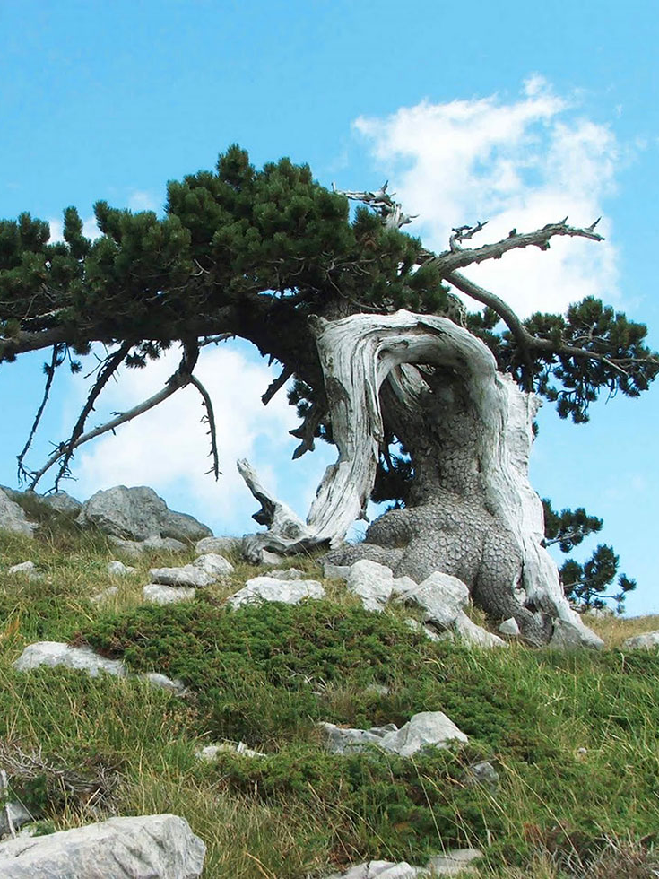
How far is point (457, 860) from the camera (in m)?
5.094
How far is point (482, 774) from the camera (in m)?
5.824
